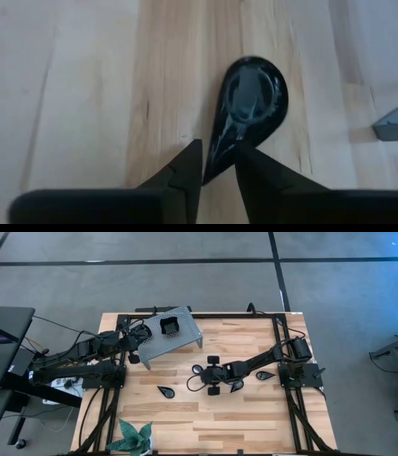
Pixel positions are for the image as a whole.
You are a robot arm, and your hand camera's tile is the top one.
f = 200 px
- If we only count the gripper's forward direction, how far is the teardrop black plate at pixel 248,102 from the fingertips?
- 2.1 cm.
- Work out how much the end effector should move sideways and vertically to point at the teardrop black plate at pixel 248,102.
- 2.0 cm right / 1.9 cm up.
